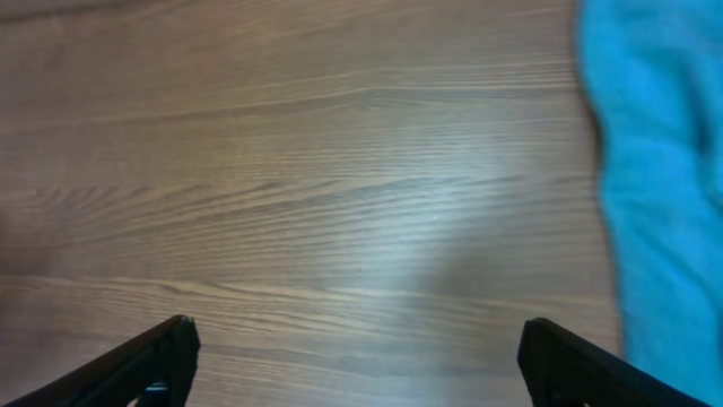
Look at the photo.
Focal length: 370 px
Looking through the camera, the spot at (373, 253) is about 39.8 cm away.
The distance from the camera to the spot at (546, 329) comes out to 8.3 cm.
The distance separating the spot at (480, 323) and the spot at (366, 31) is roughly 34.1 cm.
The depth at the spot at (253, 283) is 42.8 cm.
The spot at (546, 329) and the spot at (379, 100) sit about 35.6 cm from each other.
The depth of the spot at (377, 274) is 39.5 cm.
